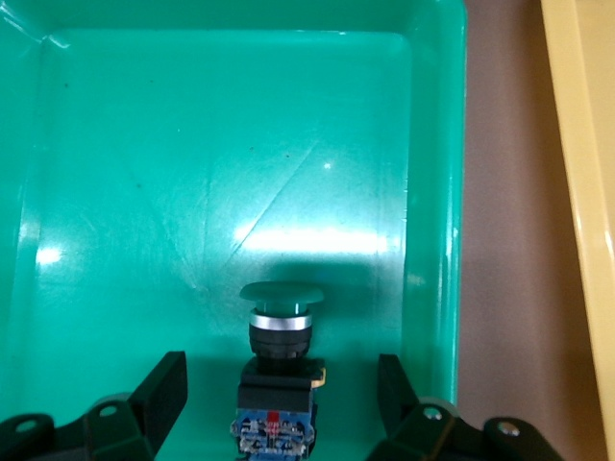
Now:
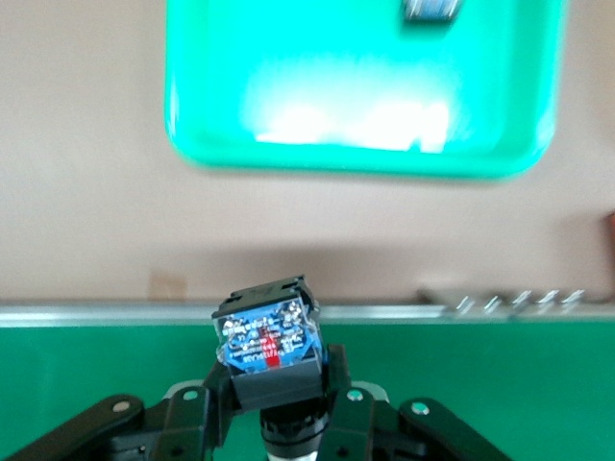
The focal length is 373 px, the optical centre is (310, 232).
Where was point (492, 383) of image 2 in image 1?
out of view
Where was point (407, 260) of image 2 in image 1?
out of view
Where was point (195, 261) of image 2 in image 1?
out of view
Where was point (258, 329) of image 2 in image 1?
moved
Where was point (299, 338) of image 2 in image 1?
moved
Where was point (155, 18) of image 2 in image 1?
out of view
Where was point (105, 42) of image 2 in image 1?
out of view
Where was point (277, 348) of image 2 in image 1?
moved
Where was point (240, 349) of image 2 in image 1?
moved
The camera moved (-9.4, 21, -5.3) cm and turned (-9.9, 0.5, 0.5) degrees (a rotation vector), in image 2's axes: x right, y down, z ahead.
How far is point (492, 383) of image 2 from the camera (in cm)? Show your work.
In image 1: out of view, so can't triangulate
Depth by eye ≈ 20.4 cm
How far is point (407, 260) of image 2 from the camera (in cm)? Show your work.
In image 1: out of view, so can't triangulate
Depth by eye ≈ 27.0 cm
